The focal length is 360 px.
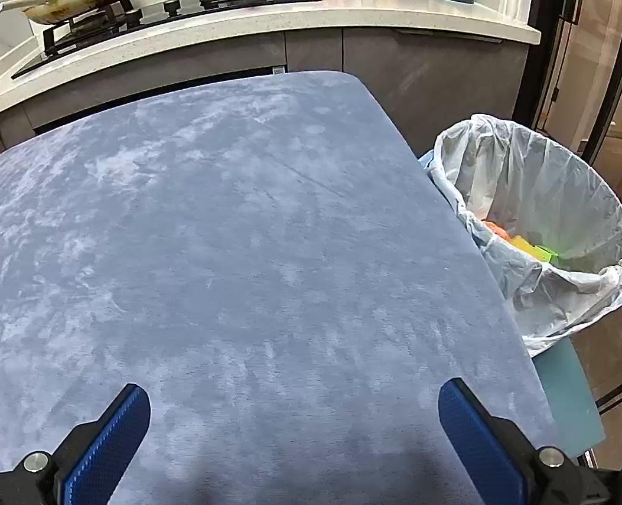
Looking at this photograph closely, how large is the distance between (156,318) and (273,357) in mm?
87

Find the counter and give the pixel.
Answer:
[201,260]

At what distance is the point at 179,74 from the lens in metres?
0.646

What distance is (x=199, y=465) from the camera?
165 millimetres

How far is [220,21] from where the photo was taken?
576 millimetres

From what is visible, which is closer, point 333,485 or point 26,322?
point 333,485

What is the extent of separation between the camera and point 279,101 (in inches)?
17.13

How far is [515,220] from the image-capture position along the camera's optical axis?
0.457 metres

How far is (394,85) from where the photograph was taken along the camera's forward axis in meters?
0.764

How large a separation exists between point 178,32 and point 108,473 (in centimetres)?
72.1

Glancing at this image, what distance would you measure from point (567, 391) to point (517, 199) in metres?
0.313

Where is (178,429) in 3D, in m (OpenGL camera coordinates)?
(-0.074, -0.099, -0.178)

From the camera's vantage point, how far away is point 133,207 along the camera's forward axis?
0.308 metres

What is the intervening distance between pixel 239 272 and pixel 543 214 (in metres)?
0.410

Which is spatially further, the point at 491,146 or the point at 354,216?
the point at 491,146

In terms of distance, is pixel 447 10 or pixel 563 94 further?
pixel 563 94

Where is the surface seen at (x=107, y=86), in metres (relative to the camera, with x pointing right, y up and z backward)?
(-0.413, 0.354, -0.614)

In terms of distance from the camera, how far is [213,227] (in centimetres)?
28.3
